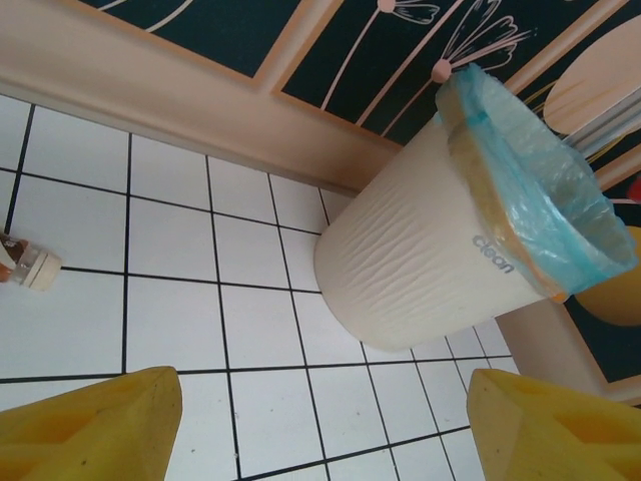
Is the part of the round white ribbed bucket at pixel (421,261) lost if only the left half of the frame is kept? yes
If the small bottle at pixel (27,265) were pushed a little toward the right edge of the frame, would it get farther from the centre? no
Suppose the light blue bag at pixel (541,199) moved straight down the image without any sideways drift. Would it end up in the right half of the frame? yes
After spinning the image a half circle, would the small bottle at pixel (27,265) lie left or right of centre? right
